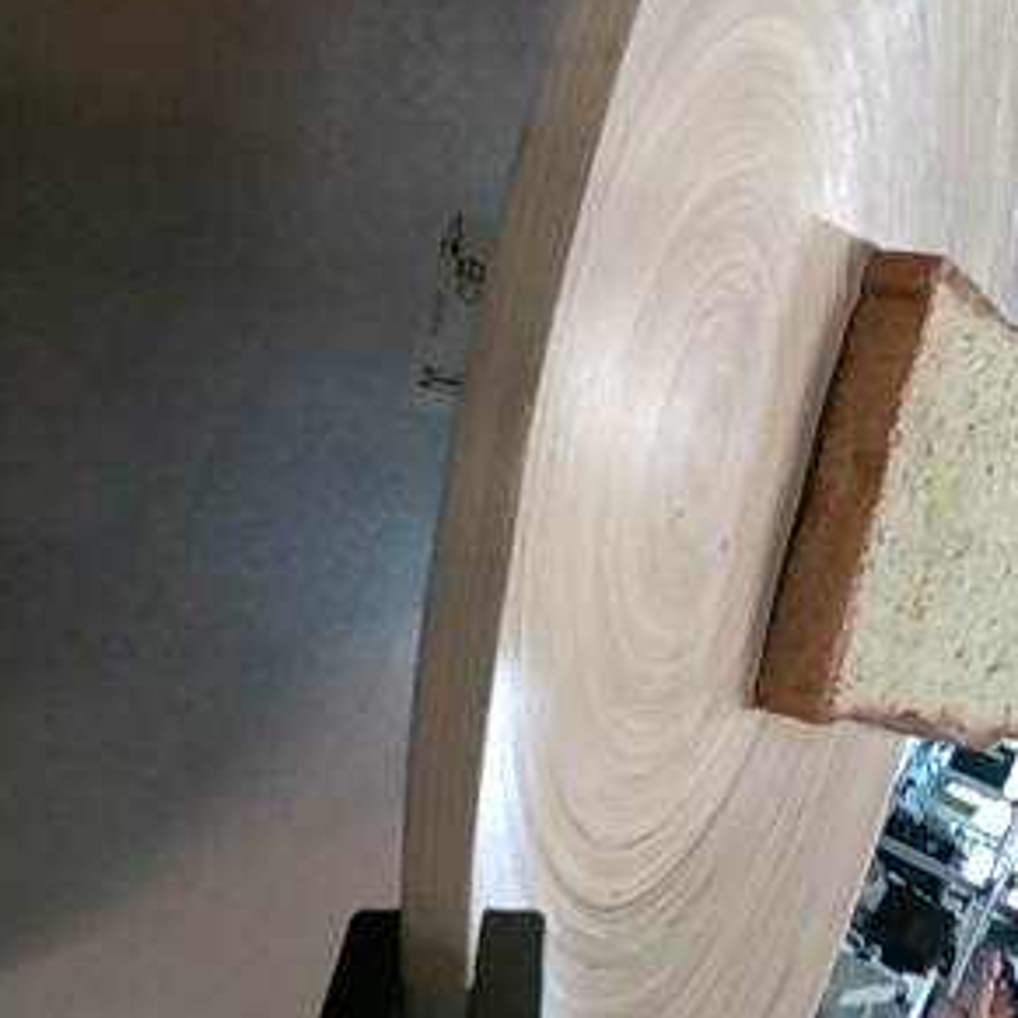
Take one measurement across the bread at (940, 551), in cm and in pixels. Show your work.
Physical size ≈ 9.7 cm
Endpoints: (896, 725), (1002, 315)
Size in pixels = √((1002 - 896)² + (725 - 315)²) = 423 px
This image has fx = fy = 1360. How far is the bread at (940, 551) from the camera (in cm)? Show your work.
Distance from the camera = focal length × physical size / size in pixels = 1360 × 9.7 / 423 = 31.2 cm
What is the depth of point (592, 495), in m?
0.21
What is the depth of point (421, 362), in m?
0.37
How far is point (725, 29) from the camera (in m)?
0.21
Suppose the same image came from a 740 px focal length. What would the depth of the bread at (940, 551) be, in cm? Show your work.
Distance from the camera = focal length × physical size / size in pixels = 740 × 9.7 / 423 = 17.0 cm
